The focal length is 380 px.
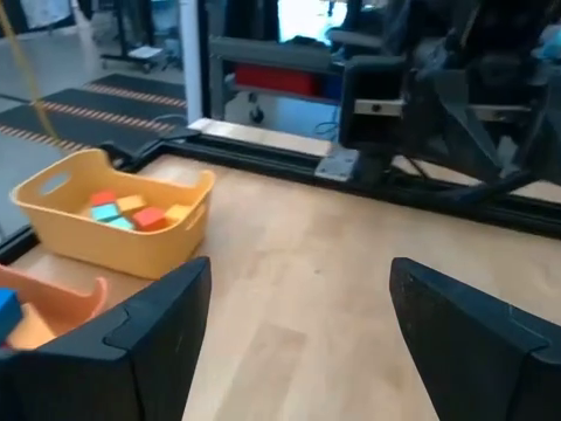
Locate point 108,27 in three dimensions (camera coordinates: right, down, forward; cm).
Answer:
(-223.1, -236.5, 479.8)

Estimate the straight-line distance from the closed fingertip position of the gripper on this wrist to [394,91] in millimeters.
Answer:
192

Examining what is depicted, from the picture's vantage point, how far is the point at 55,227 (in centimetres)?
39.5

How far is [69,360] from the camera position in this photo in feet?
0.144

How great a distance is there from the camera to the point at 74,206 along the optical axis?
1.615ft

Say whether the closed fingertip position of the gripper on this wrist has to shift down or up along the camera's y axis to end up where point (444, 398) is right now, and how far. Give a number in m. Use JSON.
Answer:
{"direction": "down", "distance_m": 0.020}

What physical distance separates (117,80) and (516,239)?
4271mm

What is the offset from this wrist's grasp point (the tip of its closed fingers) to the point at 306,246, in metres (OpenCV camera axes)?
(0.027, 0.025, 0.377)

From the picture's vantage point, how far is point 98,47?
4747mm

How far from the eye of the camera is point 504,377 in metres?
0.063

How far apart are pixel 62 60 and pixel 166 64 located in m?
1.270

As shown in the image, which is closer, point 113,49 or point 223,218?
point 223,218

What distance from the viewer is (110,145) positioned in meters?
0.597

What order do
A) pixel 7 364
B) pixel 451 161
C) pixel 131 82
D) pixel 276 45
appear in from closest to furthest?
pixel 7 364, pixel 451 161, pixel 276 45, pixel 131 82

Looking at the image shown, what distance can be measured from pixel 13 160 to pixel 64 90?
1443mm

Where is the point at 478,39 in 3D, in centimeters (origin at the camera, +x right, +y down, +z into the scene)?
(13.0, -11.2, 25.2)

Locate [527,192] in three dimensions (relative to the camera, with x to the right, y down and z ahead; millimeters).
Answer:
(398, -29, 622)

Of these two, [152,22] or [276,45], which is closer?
[276,45]

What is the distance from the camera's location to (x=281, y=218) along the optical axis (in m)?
0.536

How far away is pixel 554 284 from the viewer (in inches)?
17.94

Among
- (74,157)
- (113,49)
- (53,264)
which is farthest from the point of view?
(113,49)

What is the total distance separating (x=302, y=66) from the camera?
7.385 feet

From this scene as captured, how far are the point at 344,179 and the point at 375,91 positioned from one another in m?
0.342

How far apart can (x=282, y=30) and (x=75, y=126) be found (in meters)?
1.750

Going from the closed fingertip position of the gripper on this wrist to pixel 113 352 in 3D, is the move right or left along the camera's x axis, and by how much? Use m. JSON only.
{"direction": "left", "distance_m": 0.032}

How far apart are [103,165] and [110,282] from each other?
0.583 ft

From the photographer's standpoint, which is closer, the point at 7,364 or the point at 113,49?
the point at 7,364
